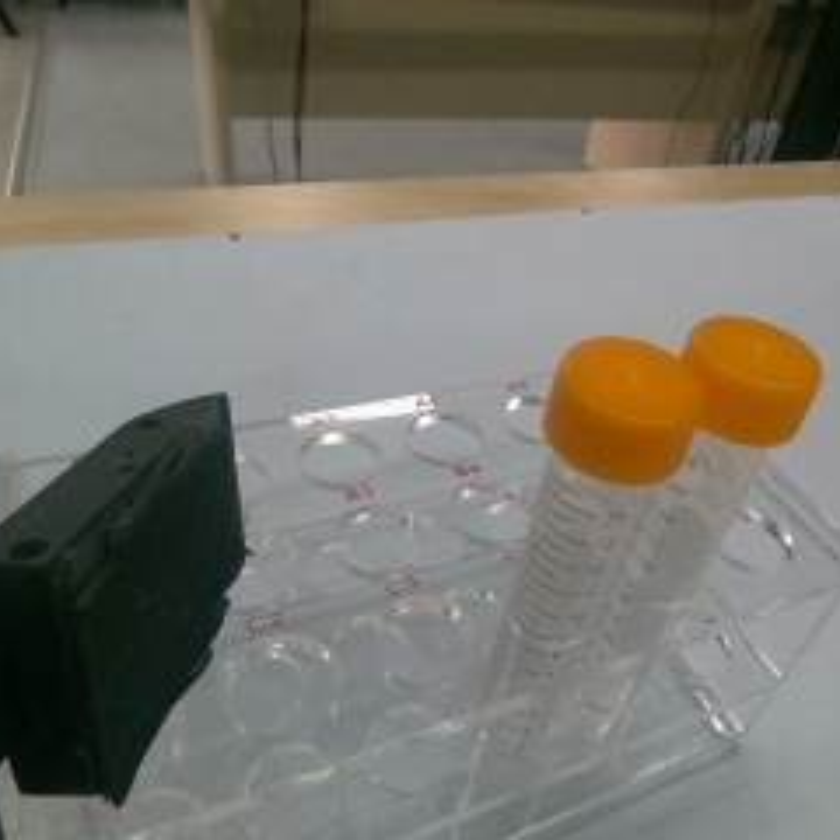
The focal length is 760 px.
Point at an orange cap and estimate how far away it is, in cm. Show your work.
Pixel: (757, 369)
Edges: (686, 351), (805, 410)
Size in pixels = sqrt((805 - 686)^2 + (410 - 351)^2) = 133 px
Real size ≈ 1.9 cm
Depth = focal length * real size / size in pixels = 760 * 1.9 / 133 = 10.9 cm
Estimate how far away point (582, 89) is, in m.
1.613
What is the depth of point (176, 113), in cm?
234.9
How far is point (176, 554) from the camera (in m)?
0.077
